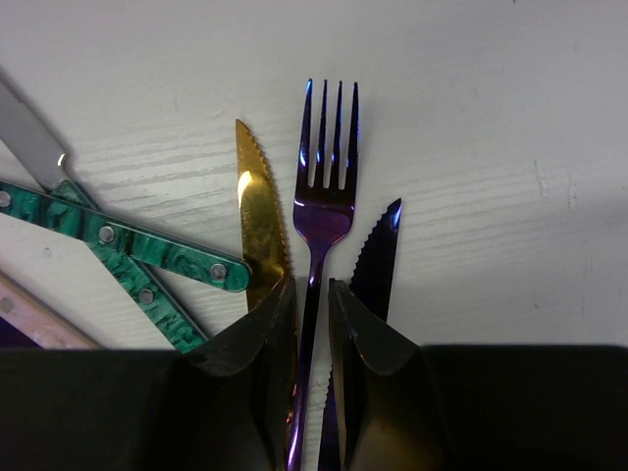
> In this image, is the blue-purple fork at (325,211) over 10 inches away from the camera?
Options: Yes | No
No
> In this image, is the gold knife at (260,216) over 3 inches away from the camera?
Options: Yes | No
Yes
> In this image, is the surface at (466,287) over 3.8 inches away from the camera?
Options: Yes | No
Yes
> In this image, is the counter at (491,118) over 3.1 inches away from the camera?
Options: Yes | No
Yes
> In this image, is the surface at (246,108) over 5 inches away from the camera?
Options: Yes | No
Yes
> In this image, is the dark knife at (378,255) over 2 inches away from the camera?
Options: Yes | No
Yes
